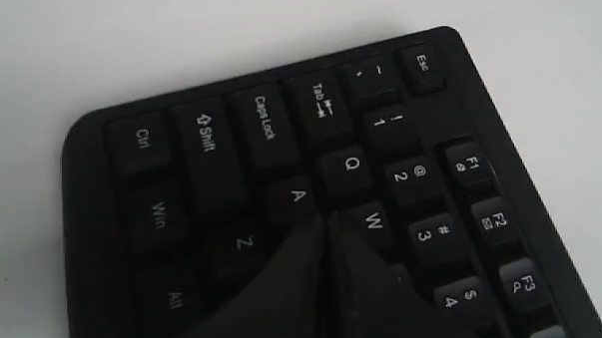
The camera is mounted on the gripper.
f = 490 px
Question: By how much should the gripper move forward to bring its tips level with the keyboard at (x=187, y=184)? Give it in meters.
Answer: ~0.033 m

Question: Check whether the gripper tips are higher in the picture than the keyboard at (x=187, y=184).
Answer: No

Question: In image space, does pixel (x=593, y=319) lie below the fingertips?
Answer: Yes

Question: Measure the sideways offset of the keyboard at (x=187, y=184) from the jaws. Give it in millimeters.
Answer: Left by 41 mm

